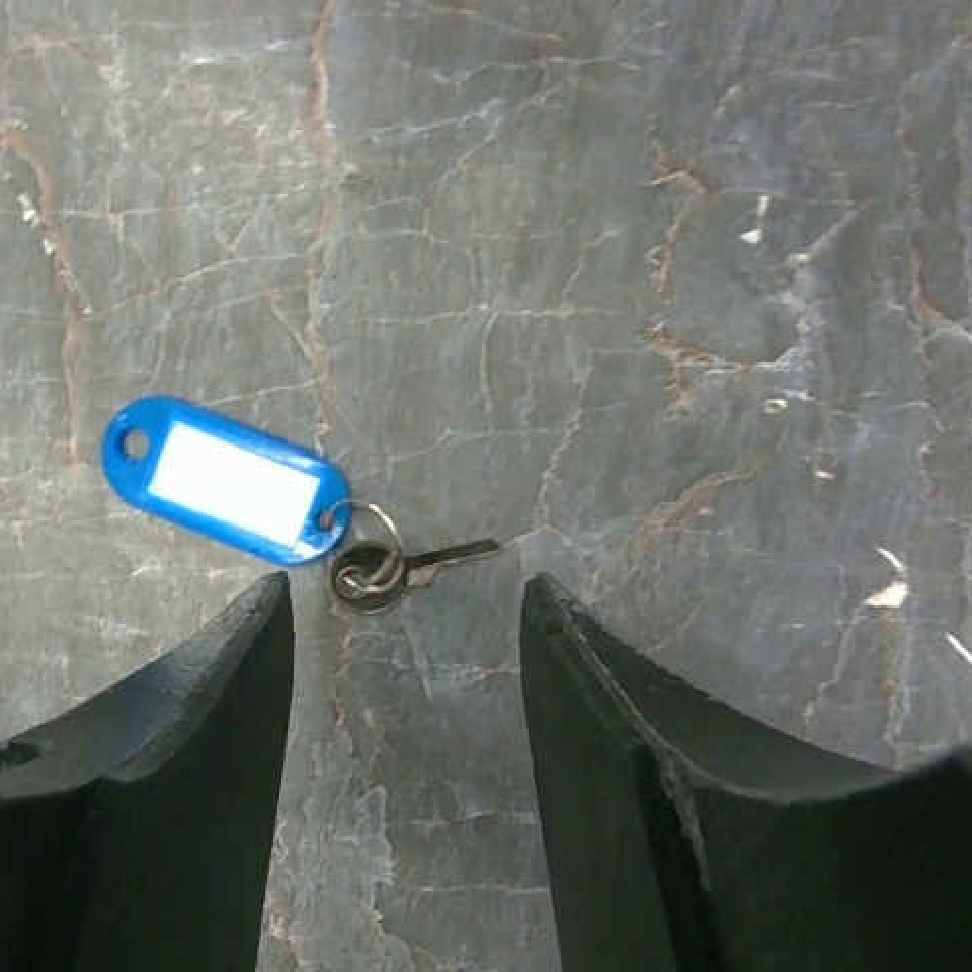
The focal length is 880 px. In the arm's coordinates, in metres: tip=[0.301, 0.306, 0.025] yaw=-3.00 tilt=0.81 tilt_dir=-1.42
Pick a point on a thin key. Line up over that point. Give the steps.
Thin key: pixel (426, 565)
Spot straight below the gripper: (405, 570)
Gap right in the image ≈ 0.004 m
Gap up in the image ≈ 0.000 m
Image right, in the arm's axes = (cos(yaw), sin(yaw)) = (cos(-3.00), sin(-3.00)) = (-0.990, -0.141)
Image up, in the arm's axes = (-sin(yaw), cos(yaw)) = (0.141, -0.990)
Move = gap right * image right + gap up * image up = 0.004 * (-0.990, -0.141) + 0.000 * (0.141, -0.990) = (-0.004, -0.001) m
Target = tip + move = (0.301, 0.306) + (-0.004, -0.001) = (0.297, 0.305) m
Length of the move = sqrt((-0.004)^2 + (-0.001)^2) = 0.004 m
Already lined up (within 0.02 m)? 0.004 < 0.02, so yes
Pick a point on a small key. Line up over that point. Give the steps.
Small key: pixel (365, 555)
Spot straight below the gripper: (405, 570)
Gap right in the image ≈ -0.008 m
Gap up in the image ≈ 0.002 m
Image right, in the arm's axes = (cos(yaw), sin(yaw)) = (cos(-3.00), sin(-3.00)) = (-0.990, -0.141)
Image up, in the arm's axes = (-sin(yaw), cos(yaw)) = (0.141, -0.990)
Move = gap right * image right + gap up * image up = -0.008 * (-0.990, -0.141) + 0.002 * (0.141, -0.990) = (0.008, -0.001) m
Target = tip + move = (0.301, 0.306) + (0.008, -0.001) = (0.309, 0.305) m
Length of the move = sqrt(0.008^2 + (-0.001)^2) = 0.008 m
Already lined up (within 0.02 m)? 0.008 < 0.02, so yes
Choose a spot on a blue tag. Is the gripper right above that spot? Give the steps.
Blue tag: pixel (193, 466)
Spot straight below the gripper: (405, 570)
Gap right in the image ≈ -0.040 m
Gap up in the image ≈ 0.020 m
Image right, in the arm's axes = (cos(yaw), sin(yaw)) = (cos(-3.00), sin(-3.00)) = (-0.990, -0.141)
Image up, in the arm's axes = (-sin(yaw), cos(yaw)) = (0.141, -0.990)
Move = gap right * image right + gap up * image up = -0.040 * (-0.990, -0.141) + 0.020 * (0.141, -0.990) = (0.042, -0.014) m
Target = tip + move = (0.301, 0.306) + (0.042, -0.014) = (0.343, 0.292) m
Length of the move = sqrt(0.042^2 + (-0.014)^2) = 0.044 m
Lined up (within 0.02 m)? 0.044 >= 0.02, so no
